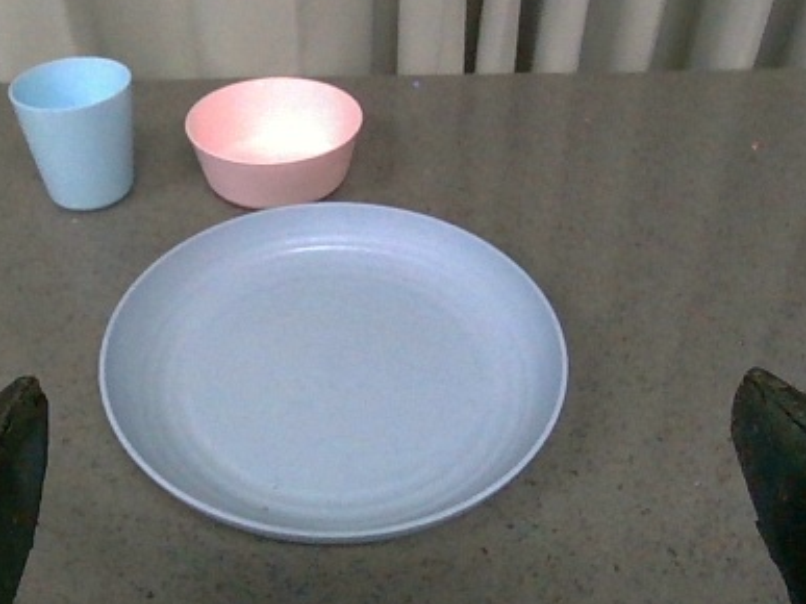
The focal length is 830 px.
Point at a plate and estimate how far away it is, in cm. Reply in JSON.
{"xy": [330, 371], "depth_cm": 41.6}
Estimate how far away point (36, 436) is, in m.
0.095
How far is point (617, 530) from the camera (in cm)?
34.5
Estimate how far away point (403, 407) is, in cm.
39.6
